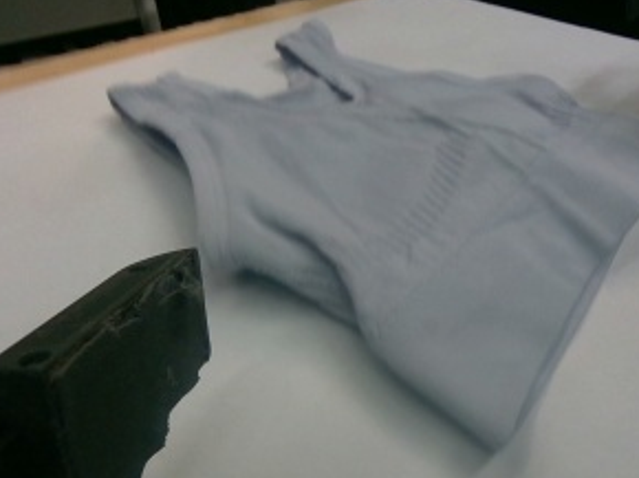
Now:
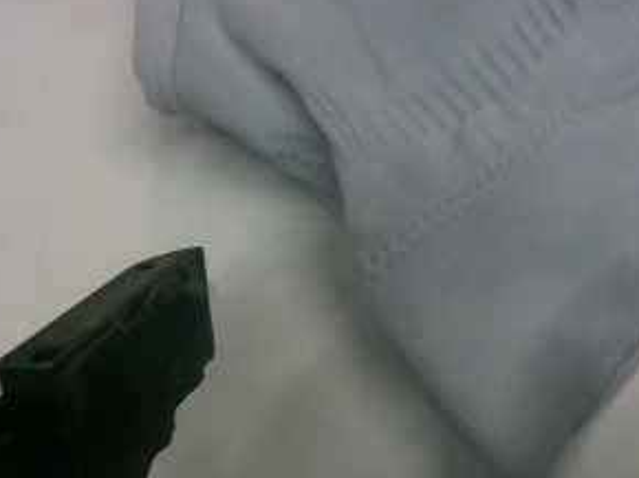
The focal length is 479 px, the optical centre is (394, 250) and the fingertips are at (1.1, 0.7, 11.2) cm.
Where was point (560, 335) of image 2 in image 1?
[497, 358]
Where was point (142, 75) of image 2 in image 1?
[206, 248]
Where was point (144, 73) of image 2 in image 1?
[208, 246]
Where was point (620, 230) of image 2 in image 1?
[514, 294]
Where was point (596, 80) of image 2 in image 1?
[477, 219]
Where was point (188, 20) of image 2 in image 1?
[233, 213]
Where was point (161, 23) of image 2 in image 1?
[216, 216]
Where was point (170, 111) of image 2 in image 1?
[224, 268]
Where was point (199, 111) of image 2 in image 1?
[247, 264]
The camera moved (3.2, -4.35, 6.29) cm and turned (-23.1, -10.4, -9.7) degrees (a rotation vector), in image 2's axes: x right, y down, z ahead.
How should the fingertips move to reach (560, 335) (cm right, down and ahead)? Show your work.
In image 1: (497, 358)
Lens distortion: small
With the camera's turn undone = (497, 358) rotated by (23.1, 10.4, 9.7) degrees = (587, 187)
Disparity in y = 187 - 335 = -148 px
Pixels from centre = 187 - 250 = -63 px
Depth = (focal length * move down - pixels from centre * move ahead) / disparity = (479 * (-4.35) - (-63) * 6.29) / (-148) = (-2083.65 - (-396.27)) / (-148) = -1687.38 / (-148) = 11.4 cm
Right of the camera = (x - centre x) * depth / focal length = (560 - 394) * 11.4 / 479 = 4.0 cm
Down from the camera = (y - centre y) * depth / focal length = (335 - 250) * 11.4 / 479 = 2.0 cm
Offset = (right, down, depth) - fingertips = (4.0, 2.0, 11.4) - (1.1, 0.7, 11.2) = (2.9, 1.3, 0.2) cm
If I closed now, would that point be between the fingertips? maybe
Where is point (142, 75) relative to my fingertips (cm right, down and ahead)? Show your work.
In image 1: (206, 248)
Lens distortion: small
With the camera's turn undone = (206, 248) rotated by (23.1, 10.4, 9.7) degrees = (308, 22)
Disparity in x = 308 - 142 = 166 px
Pixels from centre = 308 - 394 = -86 px
Depth = (focal length * move right - pixels from centre * move ahead) / disparity = (479 * 3.2 - (-86) * 6.29) / 166 = (1532.8 - (-540.94)) / 166 = 2073.74 / 166 = 12.5 cm
Right of the camera = (x - centre x) * depth / focal length = (142 - 394) * 12.5 / 479 = -6.6 cm
Down from the camera = (y - centre y) * depth / focal length = (75 - 250) * 12.5 / 479 = -4.6 cm
Offset = (right, down, depth) - fingertips = (-6.6, -4.6, 12.5) - (1.1, 0.7, 11.2) = (-7.7, -5.3, 1.3) cm
If I closed now, would that point be between the fingertips? no
